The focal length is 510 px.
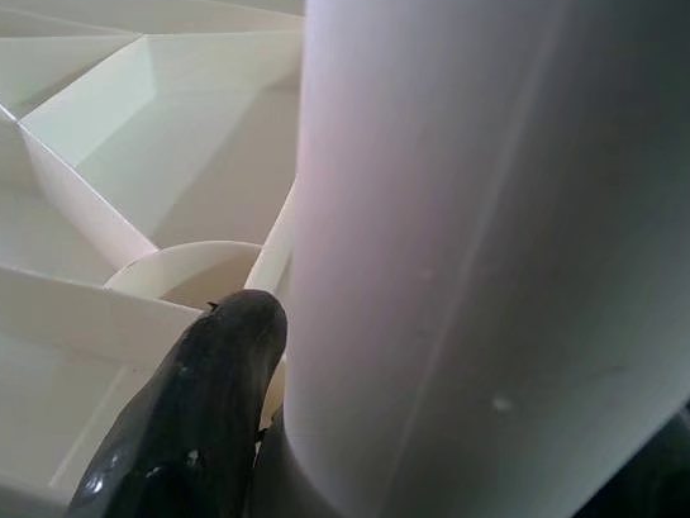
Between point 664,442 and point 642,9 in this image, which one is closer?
point 642,9

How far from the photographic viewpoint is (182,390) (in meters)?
0.06

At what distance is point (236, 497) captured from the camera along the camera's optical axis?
2.51 inches

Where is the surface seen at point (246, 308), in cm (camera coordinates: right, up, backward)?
(-1.6, -0.8, -8.1)

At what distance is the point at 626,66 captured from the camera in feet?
0.13

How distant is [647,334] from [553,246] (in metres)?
0.01

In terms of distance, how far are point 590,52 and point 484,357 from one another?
0.03 metres

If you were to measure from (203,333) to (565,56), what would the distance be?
0.182ft

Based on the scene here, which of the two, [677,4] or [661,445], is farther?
[661,445]

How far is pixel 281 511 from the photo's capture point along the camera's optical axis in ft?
0.21

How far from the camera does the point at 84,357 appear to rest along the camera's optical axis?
135 millimetres

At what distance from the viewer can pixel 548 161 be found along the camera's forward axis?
44mm

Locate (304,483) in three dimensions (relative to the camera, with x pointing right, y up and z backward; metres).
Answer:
(-0.005, -0.027, -0.062)

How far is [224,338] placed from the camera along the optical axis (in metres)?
0.07

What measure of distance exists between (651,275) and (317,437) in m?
0.04

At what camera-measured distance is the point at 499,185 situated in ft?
0.15

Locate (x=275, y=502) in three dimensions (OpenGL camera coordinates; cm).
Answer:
(-0.9, -3.1, -6.6)

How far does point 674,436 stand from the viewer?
0.194ft

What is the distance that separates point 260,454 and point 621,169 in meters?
0.06
